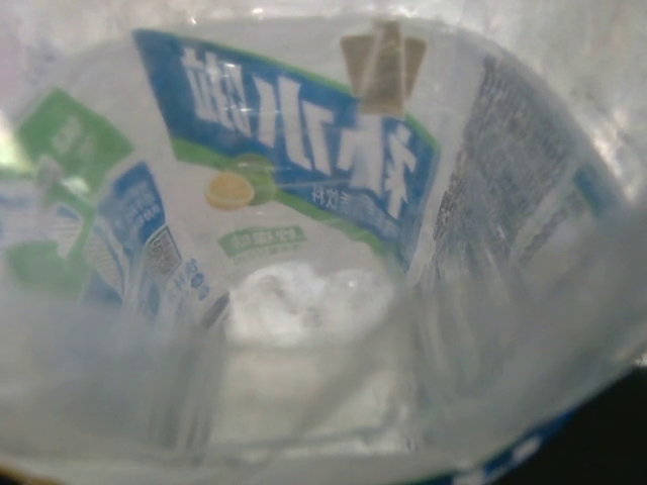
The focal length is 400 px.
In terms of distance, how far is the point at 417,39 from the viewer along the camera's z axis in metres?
0.328
